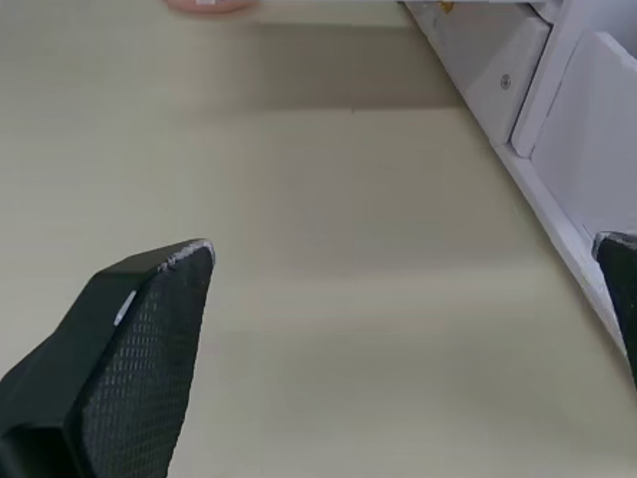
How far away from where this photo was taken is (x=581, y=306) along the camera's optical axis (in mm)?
174

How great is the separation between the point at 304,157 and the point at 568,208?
0.316 feet

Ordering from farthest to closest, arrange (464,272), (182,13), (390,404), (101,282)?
(182,13) → (464,272) → (390,404) → (101,282)

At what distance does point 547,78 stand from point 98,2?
22.2cm

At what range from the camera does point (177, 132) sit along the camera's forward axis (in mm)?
216

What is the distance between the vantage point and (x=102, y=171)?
0.647 ft

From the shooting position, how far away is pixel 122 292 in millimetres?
73

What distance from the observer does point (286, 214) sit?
0.192 meters

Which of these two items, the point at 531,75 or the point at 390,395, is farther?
the point at 531,75

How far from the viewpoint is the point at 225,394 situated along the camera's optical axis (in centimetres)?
14.4

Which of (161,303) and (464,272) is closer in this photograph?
(161,303)

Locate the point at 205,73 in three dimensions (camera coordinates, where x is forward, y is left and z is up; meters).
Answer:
(0.246, 0.049, 0.072)

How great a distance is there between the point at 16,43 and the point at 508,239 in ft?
0.731

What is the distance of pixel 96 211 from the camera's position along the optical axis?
0.184 metres

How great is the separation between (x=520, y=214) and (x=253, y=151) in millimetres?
102

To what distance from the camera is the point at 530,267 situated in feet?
0.616

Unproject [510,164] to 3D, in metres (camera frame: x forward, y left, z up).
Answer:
(0.205, -0.072, 0.028)

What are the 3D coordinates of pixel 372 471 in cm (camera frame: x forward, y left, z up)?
(13.5, -1.3, -5.5)

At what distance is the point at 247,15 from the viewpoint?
0.290 m

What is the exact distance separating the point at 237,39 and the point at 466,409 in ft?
0.665

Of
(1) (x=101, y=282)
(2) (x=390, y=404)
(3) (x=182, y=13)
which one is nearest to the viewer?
(1) (x=101, y=282)

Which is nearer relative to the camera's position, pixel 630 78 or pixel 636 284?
pixel 636 284
